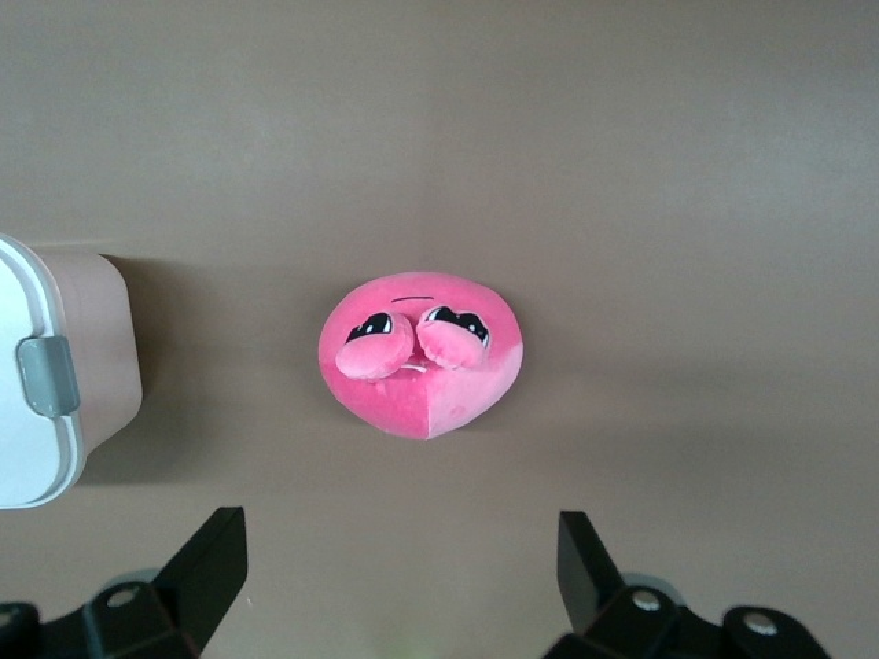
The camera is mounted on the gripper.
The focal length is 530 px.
Prompt: True or false: from the camera, it is false that the toy is right of the white lid?
Response: False

Prompt: Suppose the picture is spun 180°: on which side of the white lid does the toy land, right or left?
Response: Left

